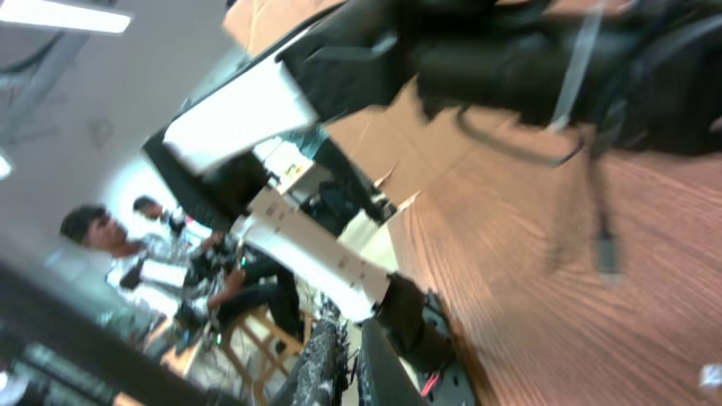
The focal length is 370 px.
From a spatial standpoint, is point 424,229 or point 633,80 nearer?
point 633,80

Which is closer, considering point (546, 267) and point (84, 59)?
point (546, 267)

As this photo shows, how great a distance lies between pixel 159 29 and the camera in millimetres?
3329

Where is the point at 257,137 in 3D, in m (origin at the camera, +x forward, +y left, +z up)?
(0.304, 0.083, 0.053)

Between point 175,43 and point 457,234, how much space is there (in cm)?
357.2

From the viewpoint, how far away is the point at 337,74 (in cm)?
21.9

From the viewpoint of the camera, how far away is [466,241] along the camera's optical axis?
698 millimetres

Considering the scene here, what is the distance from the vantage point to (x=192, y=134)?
0.339 m

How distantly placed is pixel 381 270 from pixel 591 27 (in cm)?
34.6

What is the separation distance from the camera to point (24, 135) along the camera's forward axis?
11.834 feet

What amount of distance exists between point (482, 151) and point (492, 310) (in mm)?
496

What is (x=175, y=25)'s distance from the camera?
10.871 feet

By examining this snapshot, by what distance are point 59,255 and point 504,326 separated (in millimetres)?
4501

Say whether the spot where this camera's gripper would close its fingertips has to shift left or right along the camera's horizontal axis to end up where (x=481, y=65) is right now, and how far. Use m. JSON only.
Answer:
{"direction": "right", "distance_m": 0.065}

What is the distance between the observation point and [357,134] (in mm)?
956

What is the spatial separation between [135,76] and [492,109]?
4.086m

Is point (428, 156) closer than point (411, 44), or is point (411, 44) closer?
point (411, 44)

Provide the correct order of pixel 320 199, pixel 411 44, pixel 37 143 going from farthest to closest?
pixel 37 143, pixel 320 199, pixel 411 44

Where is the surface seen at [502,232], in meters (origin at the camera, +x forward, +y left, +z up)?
(0.641, -0.253, -0.055)

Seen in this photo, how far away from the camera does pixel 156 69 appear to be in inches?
135.48

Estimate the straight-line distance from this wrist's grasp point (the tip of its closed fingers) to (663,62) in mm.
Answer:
158

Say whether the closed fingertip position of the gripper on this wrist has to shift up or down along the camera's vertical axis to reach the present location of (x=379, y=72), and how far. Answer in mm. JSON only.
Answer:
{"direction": "up", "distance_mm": 107}

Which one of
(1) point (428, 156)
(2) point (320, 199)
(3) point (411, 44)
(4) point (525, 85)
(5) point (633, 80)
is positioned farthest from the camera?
(2) point (320, 199)

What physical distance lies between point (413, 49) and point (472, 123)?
2.672 ft

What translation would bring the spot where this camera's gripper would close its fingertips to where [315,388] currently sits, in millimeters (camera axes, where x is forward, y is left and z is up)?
(-35, 7, 4)

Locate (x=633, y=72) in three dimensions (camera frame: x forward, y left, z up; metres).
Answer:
(0.155, -0.118, 0.055)

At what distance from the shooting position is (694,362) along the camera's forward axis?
0.328 meters
